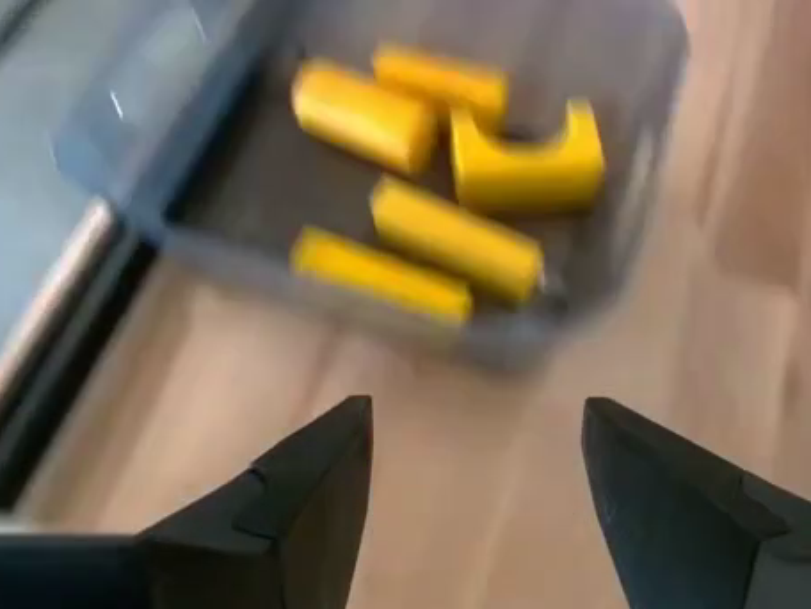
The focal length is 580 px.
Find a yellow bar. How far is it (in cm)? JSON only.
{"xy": [463, 86], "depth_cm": 25.5}
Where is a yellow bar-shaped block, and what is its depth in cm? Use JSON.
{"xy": [369, 118], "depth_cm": 25.4}
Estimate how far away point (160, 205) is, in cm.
24.9
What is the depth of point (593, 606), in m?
0.208
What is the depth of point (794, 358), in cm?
23.9
